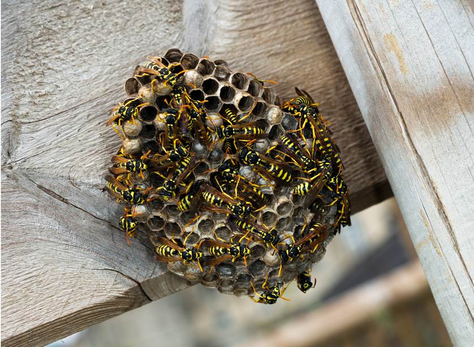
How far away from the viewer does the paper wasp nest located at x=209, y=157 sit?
About 235 mm.
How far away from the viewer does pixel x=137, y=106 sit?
About 226 mm.
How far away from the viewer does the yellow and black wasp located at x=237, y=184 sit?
About 233 mm.
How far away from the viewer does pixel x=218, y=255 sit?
About 240 mm.
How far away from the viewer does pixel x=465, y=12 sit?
About 222 mm.
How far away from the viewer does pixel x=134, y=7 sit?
About 246 mm.
